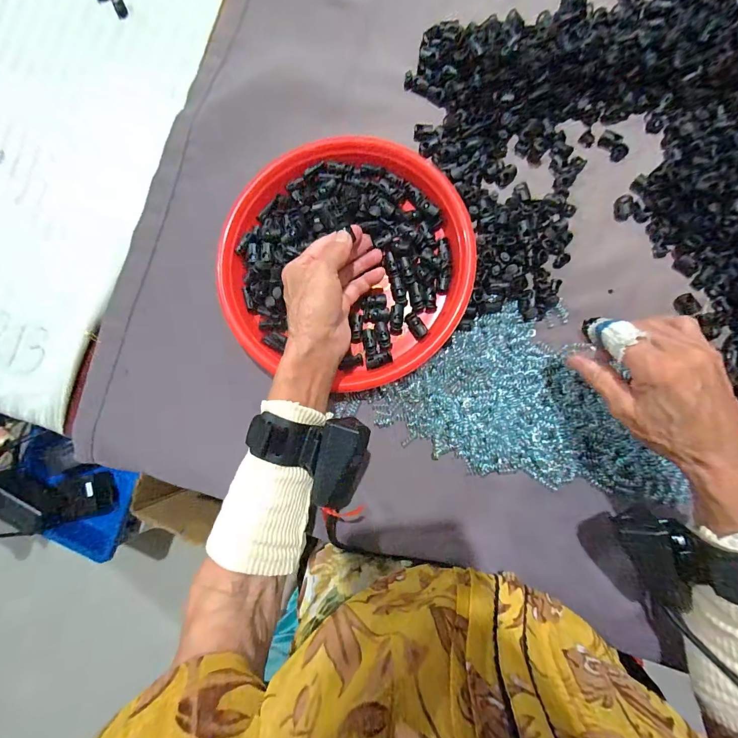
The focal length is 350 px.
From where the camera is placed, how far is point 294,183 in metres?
0.377

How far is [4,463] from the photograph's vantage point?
26.68 inches

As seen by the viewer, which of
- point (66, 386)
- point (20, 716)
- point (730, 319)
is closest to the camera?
point (730, 319)

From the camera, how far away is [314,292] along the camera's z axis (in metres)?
0.282

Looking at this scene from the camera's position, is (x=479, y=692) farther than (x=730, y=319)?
No

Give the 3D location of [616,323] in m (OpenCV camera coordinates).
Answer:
(0.177, -0.032, 0.253)

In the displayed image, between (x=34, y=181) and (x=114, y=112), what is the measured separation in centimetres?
13.1

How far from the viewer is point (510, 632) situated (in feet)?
0.802

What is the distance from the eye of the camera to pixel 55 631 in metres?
1.200

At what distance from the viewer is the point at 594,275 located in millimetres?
351

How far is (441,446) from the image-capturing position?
13.60 inches

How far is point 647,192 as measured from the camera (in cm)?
34.9

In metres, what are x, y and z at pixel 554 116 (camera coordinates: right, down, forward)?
(0.191, -0.259, 0.368)

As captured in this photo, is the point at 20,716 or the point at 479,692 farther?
the point at 20,716

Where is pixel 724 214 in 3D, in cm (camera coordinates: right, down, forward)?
(32.5, -14.1, 32.5)

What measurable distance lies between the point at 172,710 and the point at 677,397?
0.336m

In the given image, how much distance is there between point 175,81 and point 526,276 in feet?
1.655

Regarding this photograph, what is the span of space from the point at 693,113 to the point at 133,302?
0.610m

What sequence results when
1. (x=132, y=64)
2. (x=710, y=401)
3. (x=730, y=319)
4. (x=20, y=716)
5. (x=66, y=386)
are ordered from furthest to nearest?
(x=20, y=716) > (x=132, y=64) > (x=66, y=386) > (x=730, y=319) > (x=710, y=401)

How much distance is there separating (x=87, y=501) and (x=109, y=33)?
75.5 cm

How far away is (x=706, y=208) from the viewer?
0.330 meters

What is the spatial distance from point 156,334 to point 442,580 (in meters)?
0.399

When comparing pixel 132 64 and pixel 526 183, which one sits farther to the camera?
pixel 132 64
